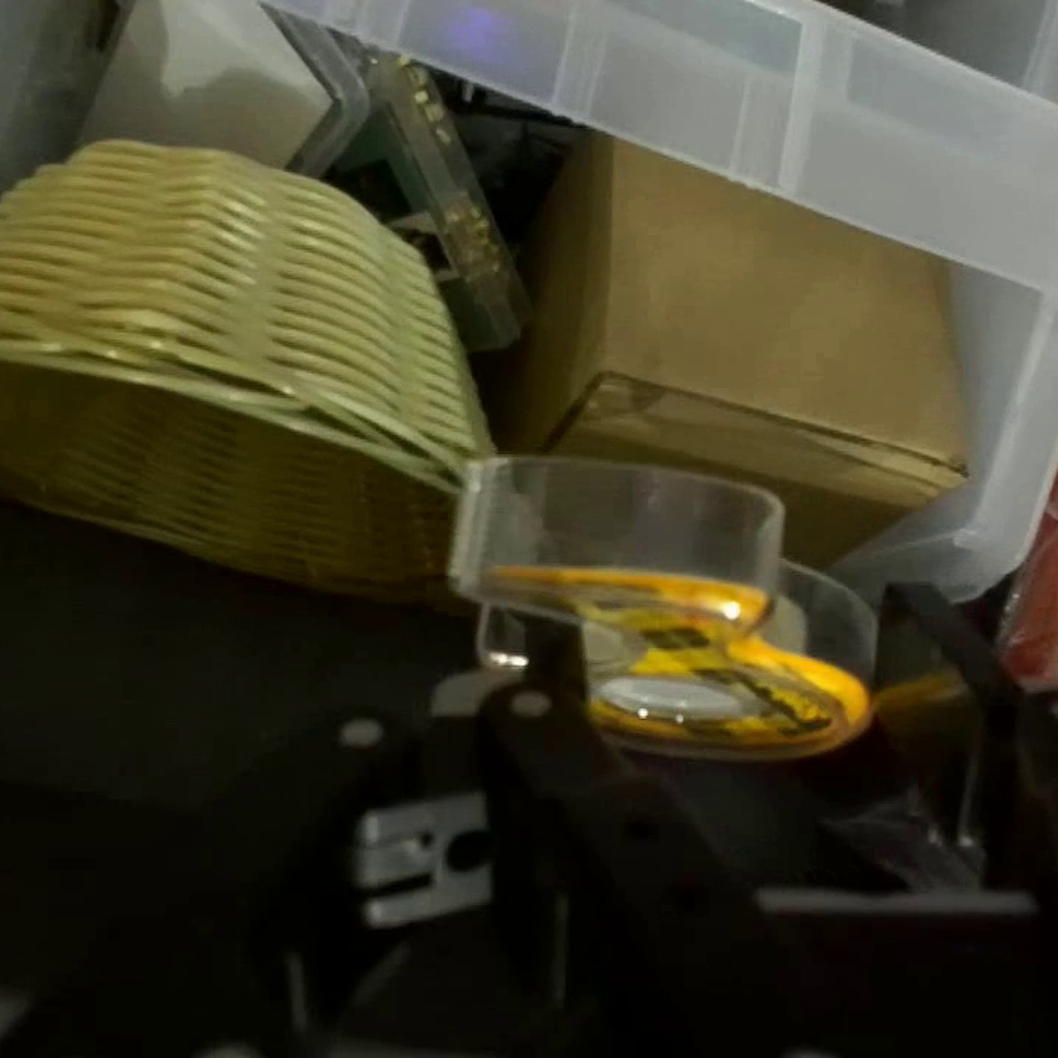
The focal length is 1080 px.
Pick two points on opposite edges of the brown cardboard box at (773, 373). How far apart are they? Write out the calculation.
Real size ~ 12.6 cm
Opposite edges: (529, 281), (964, 445)
Size in the image = sqrt((964 - 529)**2 + (445 - 281)**2) = 465 px
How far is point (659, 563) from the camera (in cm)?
14.1
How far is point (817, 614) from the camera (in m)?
0.16
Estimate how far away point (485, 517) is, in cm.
15.2
